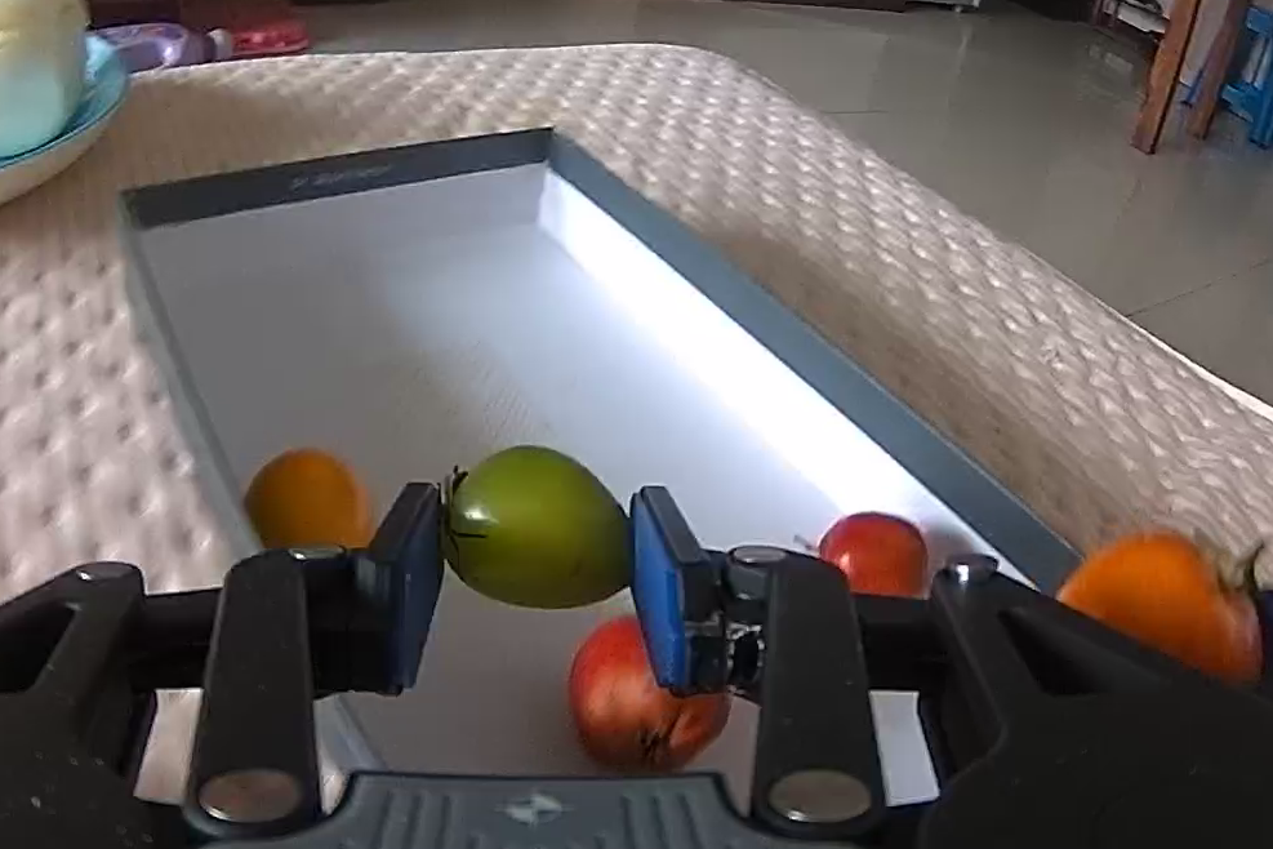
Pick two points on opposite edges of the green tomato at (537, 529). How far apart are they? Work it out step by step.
Physical size ~ 2.6 cm
Opposite edges: (537, 447), (537, 608)
Apparent size = 608 - 447 = 161 px
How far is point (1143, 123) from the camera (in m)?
2.276
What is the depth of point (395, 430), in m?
0.278
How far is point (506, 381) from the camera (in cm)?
30.6
